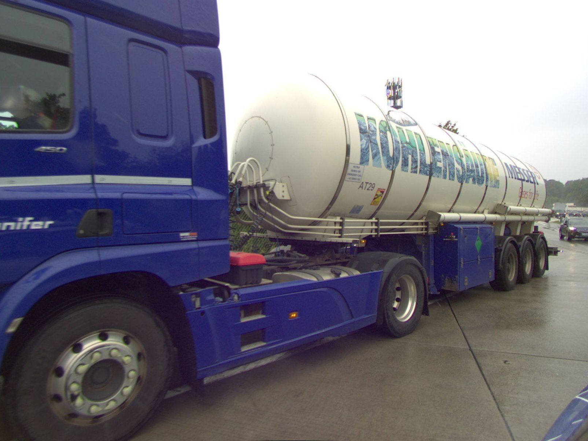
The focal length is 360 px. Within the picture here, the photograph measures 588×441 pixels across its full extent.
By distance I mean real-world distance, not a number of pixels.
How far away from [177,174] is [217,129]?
54 cm

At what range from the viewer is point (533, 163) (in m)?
10.4

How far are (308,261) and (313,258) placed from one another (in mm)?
266

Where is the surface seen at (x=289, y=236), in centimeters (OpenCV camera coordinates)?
(-6, 22, 506)

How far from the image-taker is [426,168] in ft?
18.1

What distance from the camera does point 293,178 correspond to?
432 cm

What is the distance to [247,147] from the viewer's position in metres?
4.63

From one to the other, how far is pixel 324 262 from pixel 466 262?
2973 millimetres

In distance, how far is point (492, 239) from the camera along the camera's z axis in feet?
23.5

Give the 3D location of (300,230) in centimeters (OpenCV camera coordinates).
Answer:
(8, 12, 447)

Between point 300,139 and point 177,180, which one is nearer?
point 177,180

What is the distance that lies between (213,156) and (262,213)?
3.96ft

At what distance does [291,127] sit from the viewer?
4.24m

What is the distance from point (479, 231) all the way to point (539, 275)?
445cm

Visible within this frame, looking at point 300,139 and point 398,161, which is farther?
point 398,161

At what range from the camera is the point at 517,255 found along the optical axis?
8.03 m

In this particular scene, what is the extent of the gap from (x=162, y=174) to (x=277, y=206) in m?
1.93

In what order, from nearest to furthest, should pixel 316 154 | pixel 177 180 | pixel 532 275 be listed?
pixel 177 180 < pixel 316 154 < pixel 532 275

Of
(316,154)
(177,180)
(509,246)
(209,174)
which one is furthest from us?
(509,246)

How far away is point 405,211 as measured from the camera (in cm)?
568

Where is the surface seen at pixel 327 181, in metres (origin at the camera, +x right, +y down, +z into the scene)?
(0.38, -0.44, 4.23)

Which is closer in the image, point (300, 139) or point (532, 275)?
point (300, 139)

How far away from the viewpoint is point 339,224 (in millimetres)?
4556
